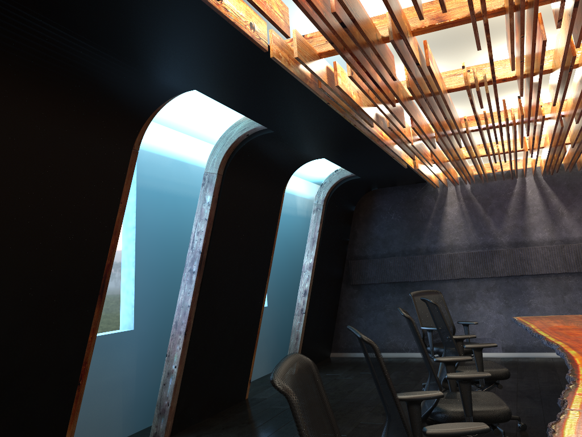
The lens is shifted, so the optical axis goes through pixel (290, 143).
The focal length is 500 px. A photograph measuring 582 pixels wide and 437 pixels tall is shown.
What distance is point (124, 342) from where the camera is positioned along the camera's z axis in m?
5.40

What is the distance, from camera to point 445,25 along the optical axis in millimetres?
3390

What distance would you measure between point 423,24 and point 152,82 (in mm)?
2062

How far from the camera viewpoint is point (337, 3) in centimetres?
282

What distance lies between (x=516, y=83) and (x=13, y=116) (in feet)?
17.3

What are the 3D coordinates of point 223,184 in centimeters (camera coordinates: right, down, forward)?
(-75, 45, 553)

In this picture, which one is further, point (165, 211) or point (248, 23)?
point (165, 211)

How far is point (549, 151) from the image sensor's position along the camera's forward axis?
6.65 m

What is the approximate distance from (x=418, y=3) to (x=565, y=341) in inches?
134

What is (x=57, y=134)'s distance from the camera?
140 inches

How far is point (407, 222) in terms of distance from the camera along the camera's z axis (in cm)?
938

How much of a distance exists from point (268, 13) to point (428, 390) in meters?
2.92

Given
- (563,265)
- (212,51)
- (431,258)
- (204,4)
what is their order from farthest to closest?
1. (431,258)
2. (563,265)
3. (212,51)
4. (204,4)

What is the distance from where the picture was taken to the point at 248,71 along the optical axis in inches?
149

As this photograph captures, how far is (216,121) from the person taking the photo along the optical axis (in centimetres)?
662

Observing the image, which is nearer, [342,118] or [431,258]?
[342,118]

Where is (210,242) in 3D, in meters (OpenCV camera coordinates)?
(-0.88, 1.07, 5.43)

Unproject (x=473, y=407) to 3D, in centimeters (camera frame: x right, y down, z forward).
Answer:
(123, 178, 337)

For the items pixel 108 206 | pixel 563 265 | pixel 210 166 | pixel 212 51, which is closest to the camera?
pixel 212 51

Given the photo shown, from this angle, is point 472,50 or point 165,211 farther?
point 165,211

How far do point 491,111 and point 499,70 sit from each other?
49 cm

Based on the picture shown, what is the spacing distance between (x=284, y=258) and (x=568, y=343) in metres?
5.79

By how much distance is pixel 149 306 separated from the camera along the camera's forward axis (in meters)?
5.84
